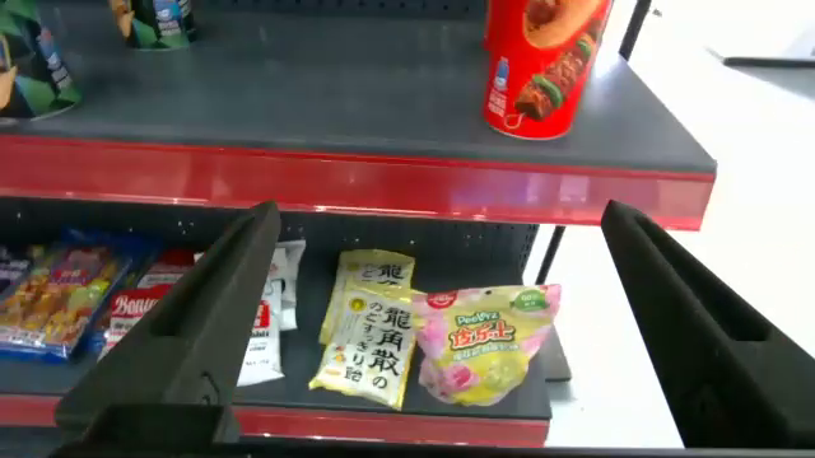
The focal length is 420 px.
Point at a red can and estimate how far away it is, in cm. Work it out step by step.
Pixel: (541, 64)
Endpoints: (489, 68), (589, 70)
Span in pixels = √((589 − 489)² + (70 − 68)²) = 100 px
Actual span ≈ 6.2 cm
Distance from the camera = focal length × actual span / span in pixels = 420 × 6.2 / 100 = 26.0 cm
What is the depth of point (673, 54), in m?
2.871
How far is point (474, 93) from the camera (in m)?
0.340
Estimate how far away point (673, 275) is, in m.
0.093
